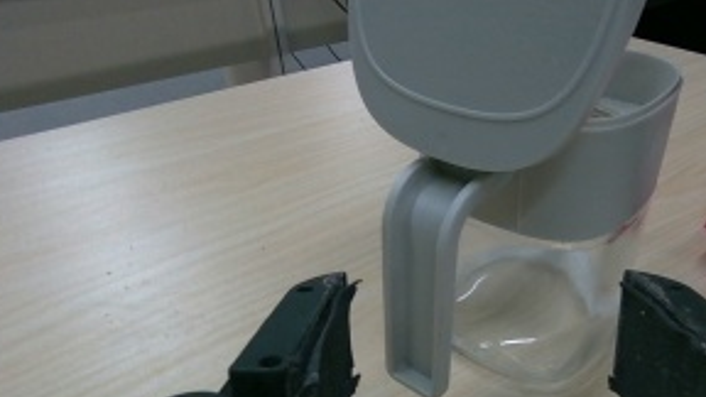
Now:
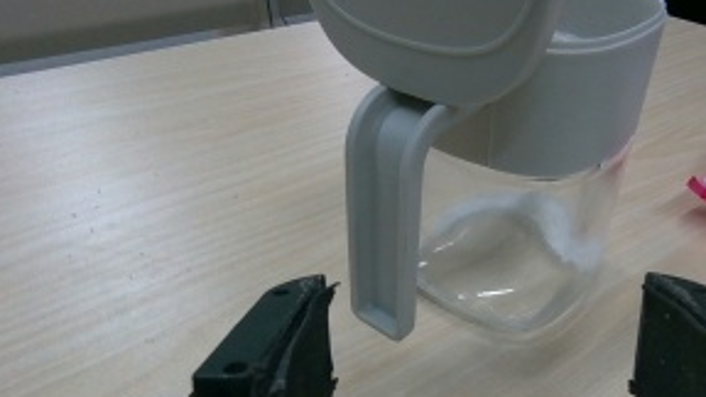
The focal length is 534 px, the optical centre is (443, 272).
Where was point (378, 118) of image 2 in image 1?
[414, 191]
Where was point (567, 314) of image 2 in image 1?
[593, 364]
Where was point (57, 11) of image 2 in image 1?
[77, 56]
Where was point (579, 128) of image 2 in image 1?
[604, 196]
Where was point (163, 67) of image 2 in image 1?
[185, 118]
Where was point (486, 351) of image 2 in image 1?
out of view
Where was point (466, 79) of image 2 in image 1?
[499, 162]
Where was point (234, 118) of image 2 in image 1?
[256, 168]
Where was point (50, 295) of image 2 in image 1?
[90, 355]
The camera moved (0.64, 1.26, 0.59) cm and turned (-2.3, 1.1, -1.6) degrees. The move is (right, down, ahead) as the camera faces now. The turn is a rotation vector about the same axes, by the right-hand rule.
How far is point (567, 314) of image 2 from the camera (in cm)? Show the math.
Match in image 1: (593, 364)
Lens distortion: small
Corrected for the turn = (593, 364) rotated by (2.3, -1.1, 1.6) degrees = (579, 346)
Parallax in y = 346 - 314 = 32 px
Pixels from centre = 346 - 272 = 74 px
Depth = (focal length · move down - pixels from centre · move ahead) / parallax = (534 · 1.26 - 74 · 0.59) / 32 = (672.84 - 43.66) / 32 = 629.18 / 32 = 19.7 cm
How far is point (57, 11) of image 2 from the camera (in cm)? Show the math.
Match in image 1: (77, 56)
Lens distortion: small
Corrected for the turn = (77, 56) rotated by (2.3, -1.1, 1.6) degrees = (62, 17)
Parallax in y = 17 - 11 = 6 px, too small to triangulate
Estimated depth ≈ 124.4 cm
